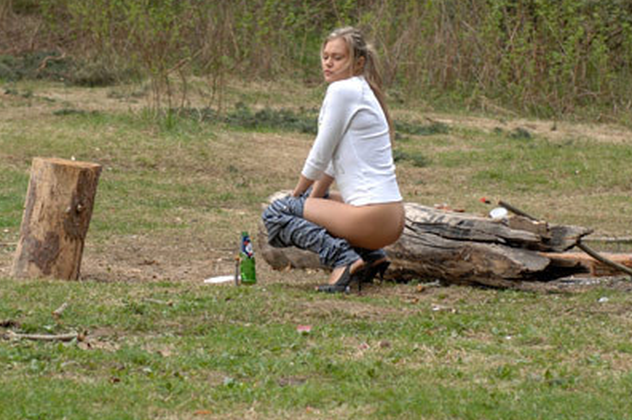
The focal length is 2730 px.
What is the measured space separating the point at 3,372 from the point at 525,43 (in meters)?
26.9

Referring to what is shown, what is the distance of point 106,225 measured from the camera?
839 inches

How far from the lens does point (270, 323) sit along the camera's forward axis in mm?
13727

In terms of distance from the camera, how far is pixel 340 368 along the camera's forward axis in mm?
11894

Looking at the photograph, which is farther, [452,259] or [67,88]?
[67,88]

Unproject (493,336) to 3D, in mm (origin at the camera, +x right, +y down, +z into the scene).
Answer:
(886, 627, 13593)

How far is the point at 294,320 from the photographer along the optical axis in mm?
13931

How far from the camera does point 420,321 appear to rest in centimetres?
1411

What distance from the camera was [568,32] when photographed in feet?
124

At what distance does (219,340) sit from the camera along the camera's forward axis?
1289 centimetres

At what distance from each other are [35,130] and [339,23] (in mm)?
13802

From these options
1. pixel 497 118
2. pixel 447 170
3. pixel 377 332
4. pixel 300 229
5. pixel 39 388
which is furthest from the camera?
pixel 497 118

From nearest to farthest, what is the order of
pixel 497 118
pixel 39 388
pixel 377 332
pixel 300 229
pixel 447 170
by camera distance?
pixel 39 388 < pixel 377 332 < pixel 300 229 < pixel 447 170 < pixel 497 118

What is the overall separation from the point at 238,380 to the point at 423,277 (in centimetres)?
555

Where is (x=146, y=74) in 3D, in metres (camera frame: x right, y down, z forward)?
(-2.33, -1.86, 37.44)

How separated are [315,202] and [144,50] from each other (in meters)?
18.8

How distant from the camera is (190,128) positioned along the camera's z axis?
30437 millimetres

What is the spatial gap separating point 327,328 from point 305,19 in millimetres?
29694

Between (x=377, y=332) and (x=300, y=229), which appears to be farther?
(x=300, y=229)

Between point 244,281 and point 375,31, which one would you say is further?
point 375,31

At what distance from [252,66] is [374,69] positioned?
926 inches

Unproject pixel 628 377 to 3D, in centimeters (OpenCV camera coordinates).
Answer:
(137, 74, 1200)

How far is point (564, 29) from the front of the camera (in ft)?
124
